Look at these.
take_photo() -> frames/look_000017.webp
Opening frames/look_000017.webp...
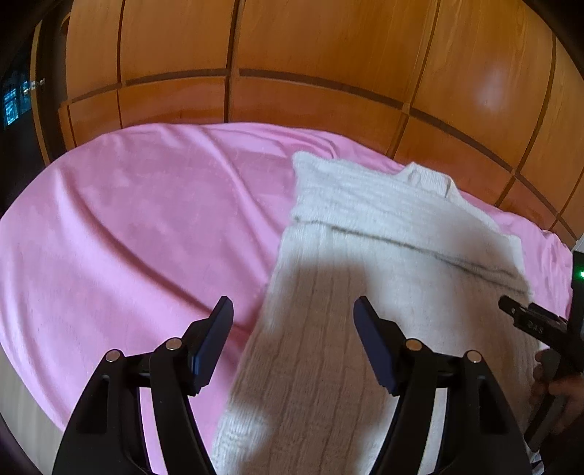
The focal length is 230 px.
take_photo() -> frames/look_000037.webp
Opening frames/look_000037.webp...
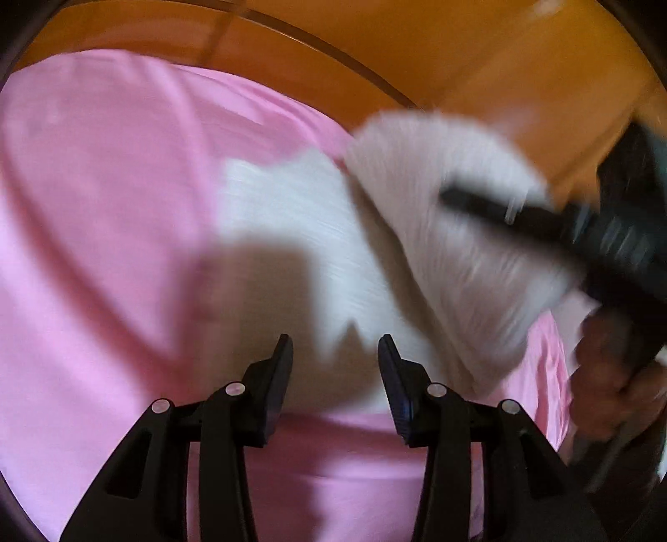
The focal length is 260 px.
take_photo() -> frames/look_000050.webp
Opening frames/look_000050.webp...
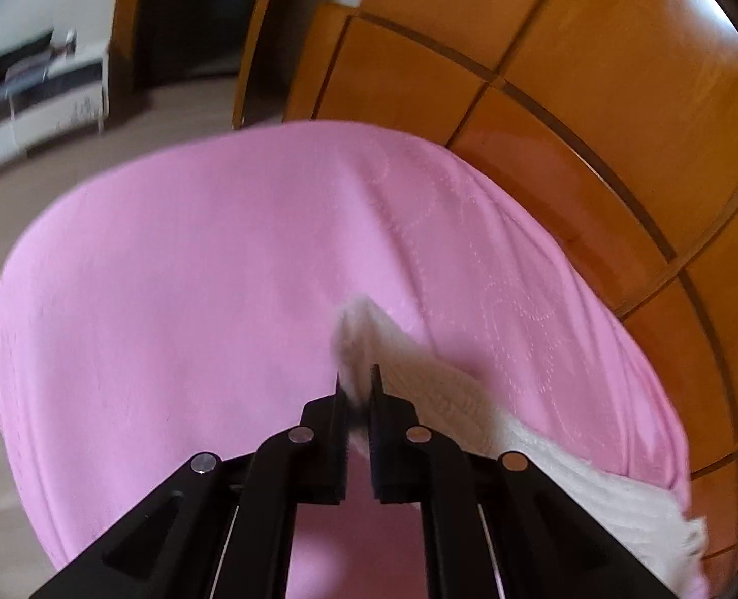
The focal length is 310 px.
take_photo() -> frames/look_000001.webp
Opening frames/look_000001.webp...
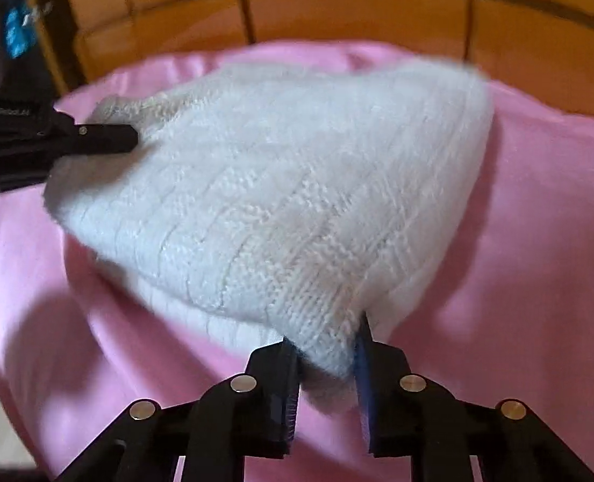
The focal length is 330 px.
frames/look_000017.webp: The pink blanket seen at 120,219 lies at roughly 0.215 meters from the camera.
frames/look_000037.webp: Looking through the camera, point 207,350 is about 0.111 meters away.
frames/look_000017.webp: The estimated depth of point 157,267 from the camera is 0.187 meters.
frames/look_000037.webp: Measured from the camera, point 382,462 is 0.116 meters away.
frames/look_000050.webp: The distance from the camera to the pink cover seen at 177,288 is 0.142 meters.
